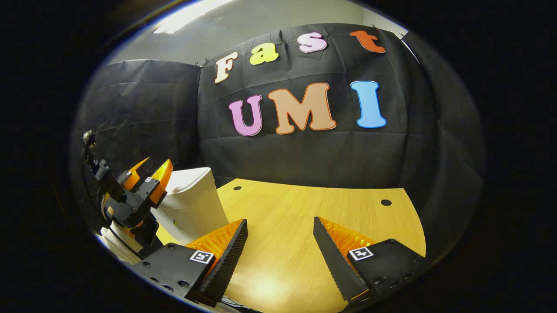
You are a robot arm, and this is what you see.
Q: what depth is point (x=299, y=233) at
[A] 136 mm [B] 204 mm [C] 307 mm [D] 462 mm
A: D
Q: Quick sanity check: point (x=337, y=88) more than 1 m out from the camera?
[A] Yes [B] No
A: B
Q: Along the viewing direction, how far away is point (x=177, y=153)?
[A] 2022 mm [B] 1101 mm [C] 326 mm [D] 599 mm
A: B
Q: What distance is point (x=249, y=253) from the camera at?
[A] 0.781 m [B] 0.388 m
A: B
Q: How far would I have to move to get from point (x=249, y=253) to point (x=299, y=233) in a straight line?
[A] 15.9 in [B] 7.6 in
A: B
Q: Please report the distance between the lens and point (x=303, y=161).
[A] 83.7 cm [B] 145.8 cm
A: A
